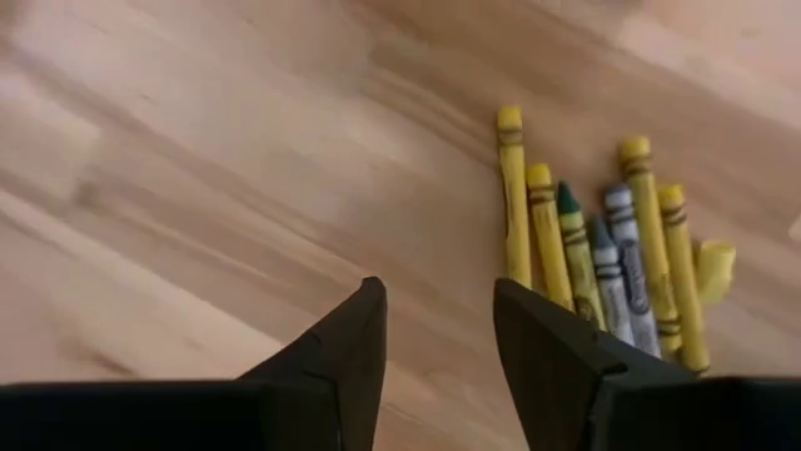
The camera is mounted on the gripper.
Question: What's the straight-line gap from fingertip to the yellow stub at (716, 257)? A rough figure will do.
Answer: 11 centimeters

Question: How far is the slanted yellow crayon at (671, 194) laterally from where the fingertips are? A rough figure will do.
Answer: right 9 centimeters

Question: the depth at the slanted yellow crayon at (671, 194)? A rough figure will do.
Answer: 15 centimeters

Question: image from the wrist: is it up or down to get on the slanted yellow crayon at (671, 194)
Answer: up

